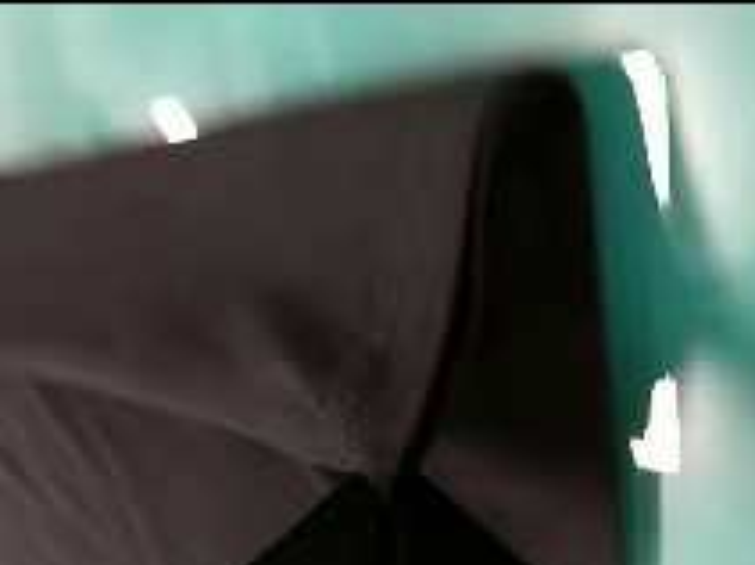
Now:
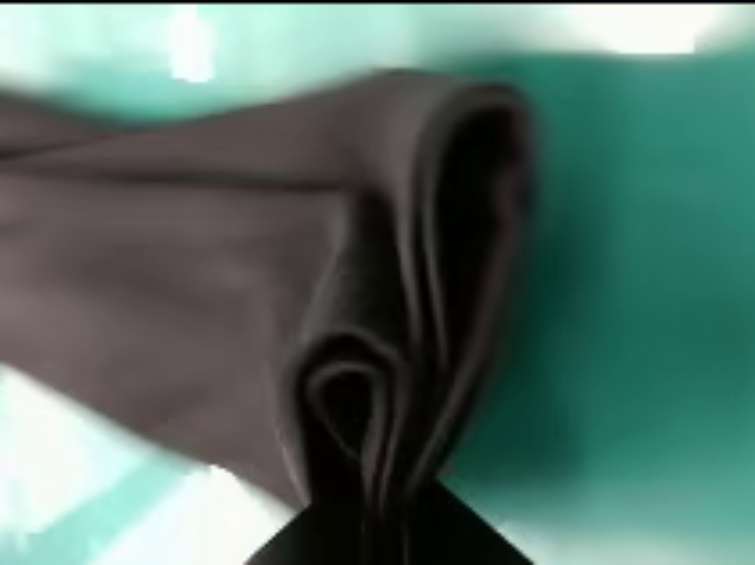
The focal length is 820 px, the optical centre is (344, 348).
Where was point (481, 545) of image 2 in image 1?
on the gripper
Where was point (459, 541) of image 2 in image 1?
on the gripper
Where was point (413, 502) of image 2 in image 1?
on the gripper
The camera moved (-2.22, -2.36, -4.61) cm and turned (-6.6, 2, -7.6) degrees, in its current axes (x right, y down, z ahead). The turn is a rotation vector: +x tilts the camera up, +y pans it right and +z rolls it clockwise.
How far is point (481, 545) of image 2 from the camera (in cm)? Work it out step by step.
Match in image 1: it moves with the camera, so can't triangulate
Estimated depth ≈ 12.1 cm
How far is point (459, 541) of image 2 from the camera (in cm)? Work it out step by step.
Match in image 1: it moves with the camera, so can't triangulate
Estimated depth ≈ 12.2 cm
